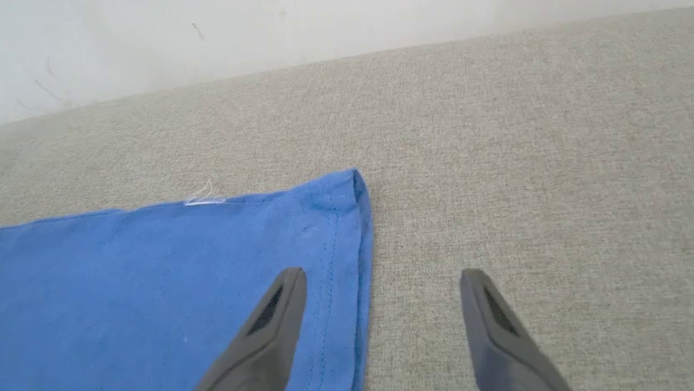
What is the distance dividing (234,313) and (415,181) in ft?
0.358

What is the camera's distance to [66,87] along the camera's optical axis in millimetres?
599

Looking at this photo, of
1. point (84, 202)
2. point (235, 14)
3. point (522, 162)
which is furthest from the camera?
point (235, 14)

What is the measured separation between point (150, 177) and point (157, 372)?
0.145m

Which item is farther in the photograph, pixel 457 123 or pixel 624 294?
pixel 457 123

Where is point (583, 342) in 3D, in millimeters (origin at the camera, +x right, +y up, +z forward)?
(86, -54, 138)

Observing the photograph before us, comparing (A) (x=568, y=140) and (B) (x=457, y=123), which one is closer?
(A) (x=568, y=140)

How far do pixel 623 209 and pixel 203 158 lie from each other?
0.243 m

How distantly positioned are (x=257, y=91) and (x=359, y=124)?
12.3 centimetres

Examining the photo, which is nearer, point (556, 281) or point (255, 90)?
point (556, 281)

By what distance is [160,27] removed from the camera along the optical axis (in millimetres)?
513

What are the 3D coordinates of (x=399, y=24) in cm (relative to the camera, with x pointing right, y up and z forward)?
(5.9, 19.1, 47.0)

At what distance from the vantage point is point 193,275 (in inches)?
7.91

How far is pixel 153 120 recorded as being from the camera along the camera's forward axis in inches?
13.75

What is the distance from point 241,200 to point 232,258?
3.9 centimetres

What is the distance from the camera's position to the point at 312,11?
47.4cm

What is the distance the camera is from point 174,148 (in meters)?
0.299

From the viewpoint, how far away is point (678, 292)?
0.464ft

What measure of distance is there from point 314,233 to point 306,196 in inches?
1.02

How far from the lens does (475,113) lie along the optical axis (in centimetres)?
24.7

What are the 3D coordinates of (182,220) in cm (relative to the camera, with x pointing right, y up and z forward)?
(-9.0, -1.4, 23.1)

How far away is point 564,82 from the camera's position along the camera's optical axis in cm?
25.2

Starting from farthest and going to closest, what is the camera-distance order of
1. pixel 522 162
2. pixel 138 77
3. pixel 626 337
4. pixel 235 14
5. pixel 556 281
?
pixel 138 77
pixel 235 14
pixel 522 162
pixel 556 281
pixel 626 337
